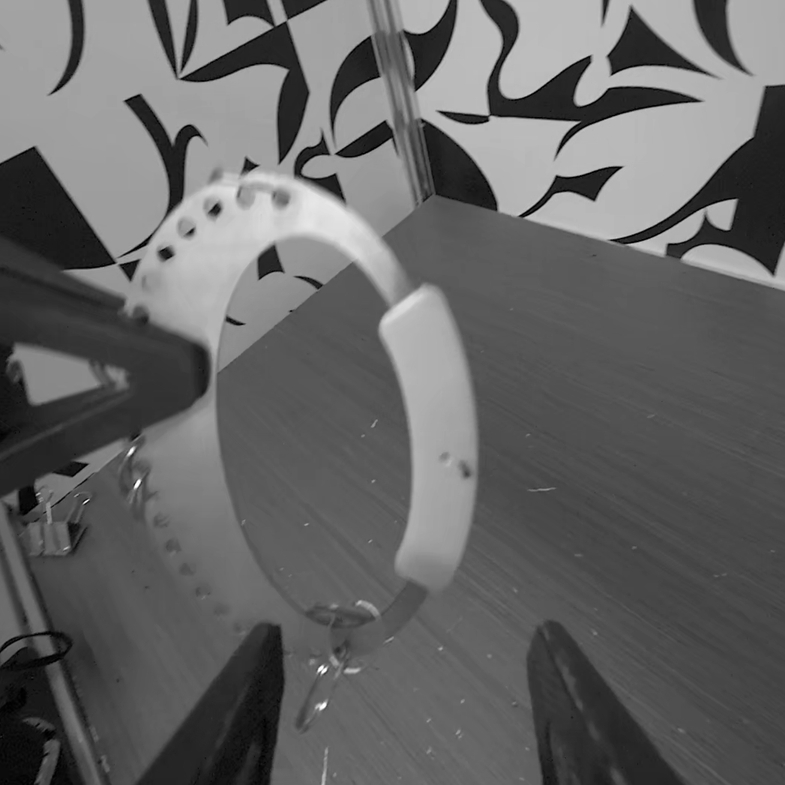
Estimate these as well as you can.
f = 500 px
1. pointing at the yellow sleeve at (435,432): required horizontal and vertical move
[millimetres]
right 8, up 13
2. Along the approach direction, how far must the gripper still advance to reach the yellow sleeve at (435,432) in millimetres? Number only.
46
